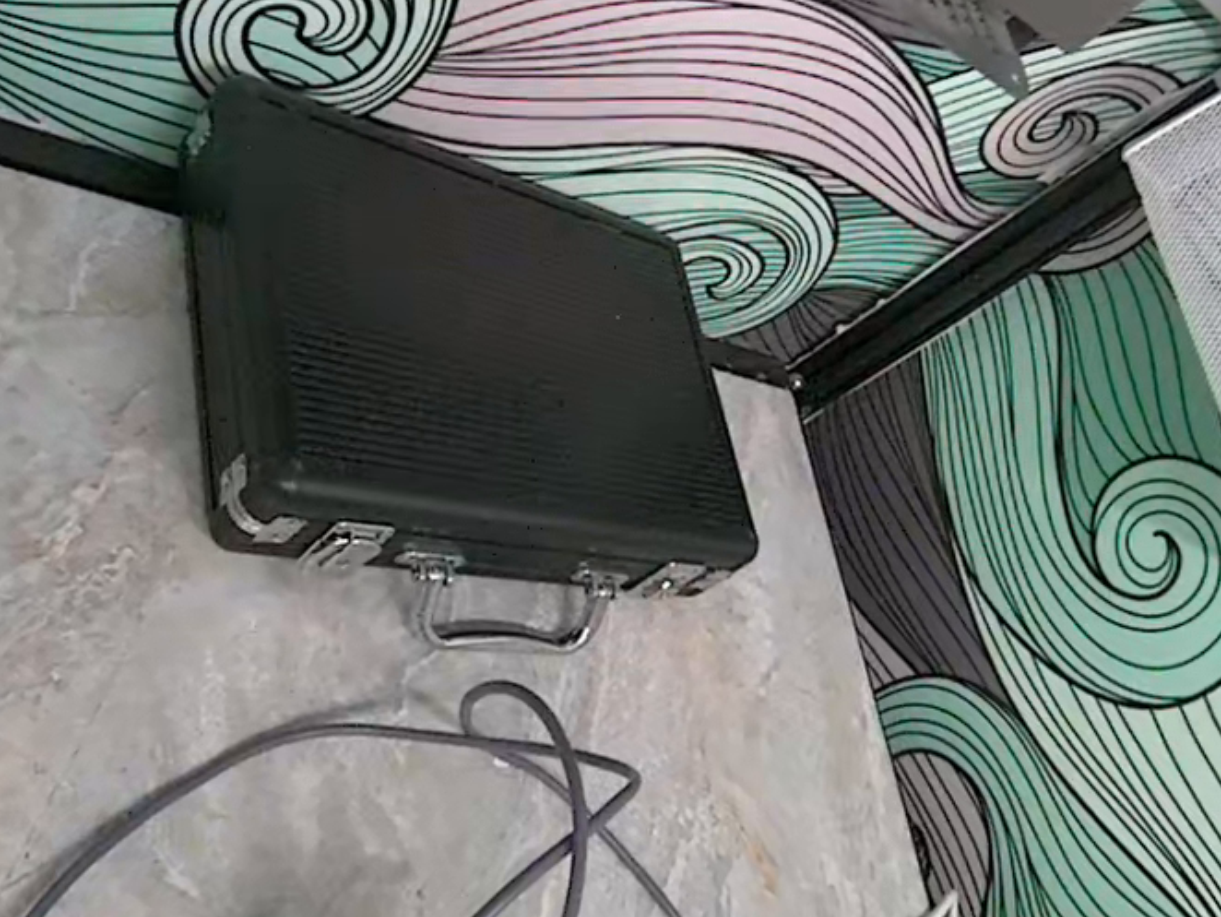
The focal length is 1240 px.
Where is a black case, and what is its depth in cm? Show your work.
Location: (452, 344)
Edge pixels: (455, 569), (485, 168)
Span in the image = sqrt((485 - 455)**2 + (569 - 168)**2) = 402 px
Real span ~ 21.1 cm
Depth = focal length * real span / span in the image = 1240 * 21.1 / 402 = 65.1 cm
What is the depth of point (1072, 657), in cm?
80.9
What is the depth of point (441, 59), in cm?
61.3
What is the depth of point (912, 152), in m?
0.76
